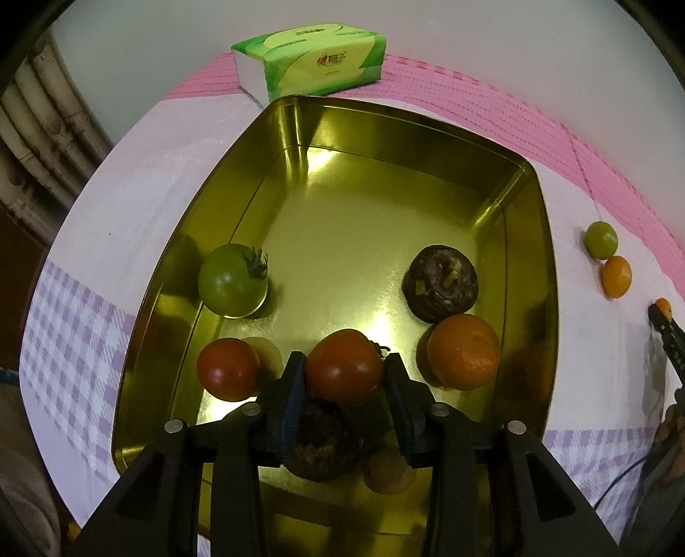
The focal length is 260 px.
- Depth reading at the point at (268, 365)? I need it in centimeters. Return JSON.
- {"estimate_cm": 12.9}
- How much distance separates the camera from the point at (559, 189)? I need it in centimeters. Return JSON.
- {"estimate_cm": 18.4}
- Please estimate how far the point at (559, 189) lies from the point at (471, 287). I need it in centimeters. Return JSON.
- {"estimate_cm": 19.1}
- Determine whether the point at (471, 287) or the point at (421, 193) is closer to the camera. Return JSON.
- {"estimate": "point at (471, 287)"}
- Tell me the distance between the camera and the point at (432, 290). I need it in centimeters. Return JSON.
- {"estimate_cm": 12.4}
